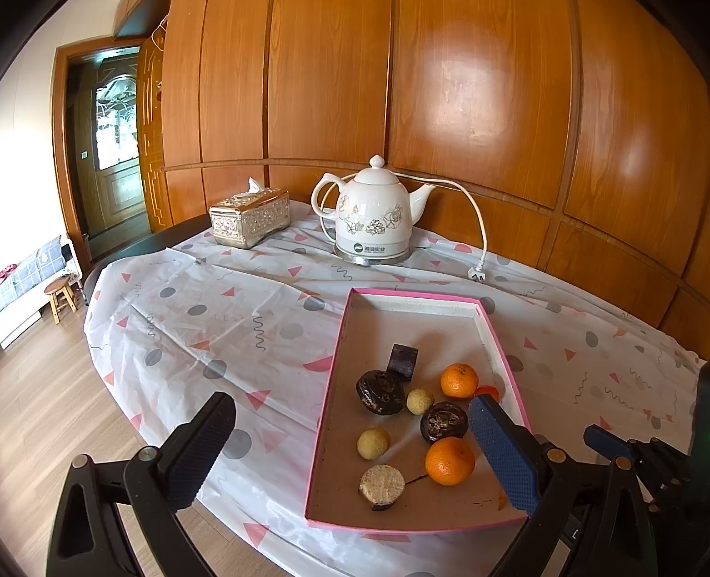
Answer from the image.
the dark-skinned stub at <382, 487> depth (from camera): 158 millimeters
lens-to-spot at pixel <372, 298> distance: 378 millimeters
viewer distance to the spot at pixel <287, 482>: 180 millimeters
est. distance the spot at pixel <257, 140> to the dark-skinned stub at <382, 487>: 852 millimeters
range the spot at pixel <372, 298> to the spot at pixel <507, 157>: 383 millimeters
